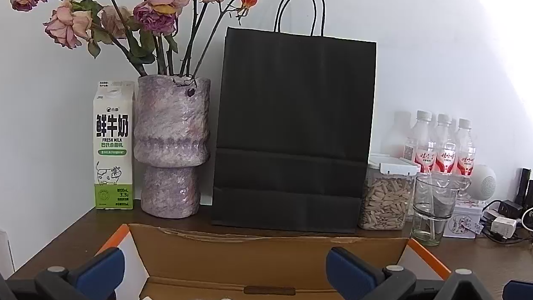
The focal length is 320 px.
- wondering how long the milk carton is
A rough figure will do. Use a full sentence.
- End to end, the milk carton spans about 236 mm.
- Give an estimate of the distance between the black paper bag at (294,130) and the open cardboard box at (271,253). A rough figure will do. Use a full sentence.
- distance from the black paper bag to the open cardboard box is roughly 239 mm
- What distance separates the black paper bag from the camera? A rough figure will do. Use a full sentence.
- The scene depth at the black paper bag is 505 mm.
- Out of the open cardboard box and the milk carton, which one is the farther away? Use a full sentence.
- Between the open cardboard box and the milk carton, the more distant from the lens is the milk carton.
